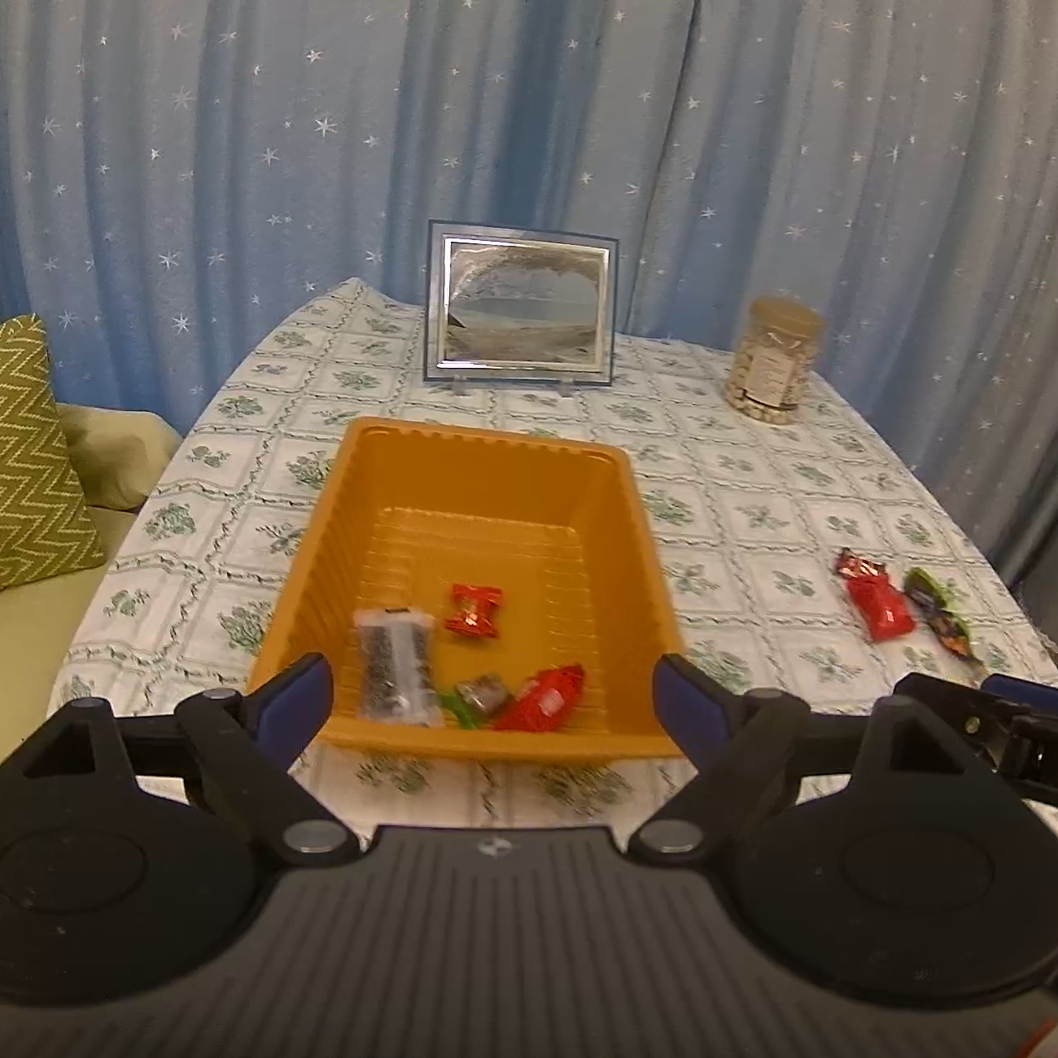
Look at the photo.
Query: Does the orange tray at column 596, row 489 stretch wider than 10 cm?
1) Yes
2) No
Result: 1
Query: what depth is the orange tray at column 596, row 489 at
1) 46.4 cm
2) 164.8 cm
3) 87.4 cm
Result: 1
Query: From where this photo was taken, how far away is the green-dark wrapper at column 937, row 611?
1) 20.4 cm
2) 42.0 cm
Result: 2
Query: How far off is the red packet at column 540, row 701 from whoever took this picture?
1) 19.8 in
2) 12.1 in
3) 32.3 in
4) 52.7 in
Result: 2
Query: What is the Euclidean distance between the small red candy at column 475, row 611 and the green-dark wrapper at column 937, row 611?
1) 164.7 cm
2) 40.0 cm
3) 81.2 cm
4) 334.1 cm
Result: 2
